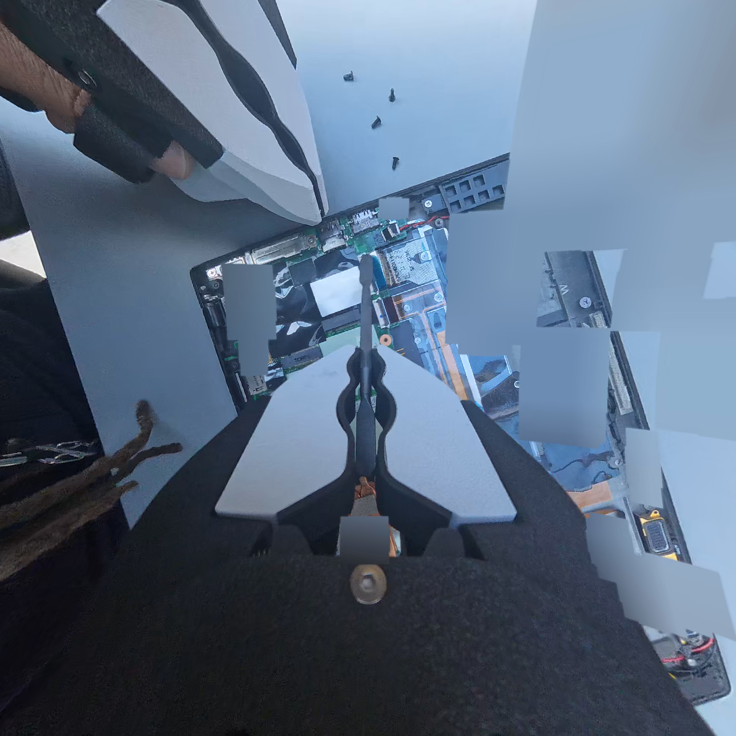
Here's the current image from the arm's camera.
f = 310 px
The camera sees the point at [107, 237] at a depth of 0.187 metres.
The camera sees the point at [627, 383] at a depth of 0.169 metres.
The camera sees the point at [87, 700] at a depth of 0.038 metres.
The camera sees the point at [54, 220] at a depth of 0.189 metres.
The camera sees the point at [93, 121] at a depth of 0.105 metres.
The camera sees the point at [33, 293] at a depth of 0.291 metres.
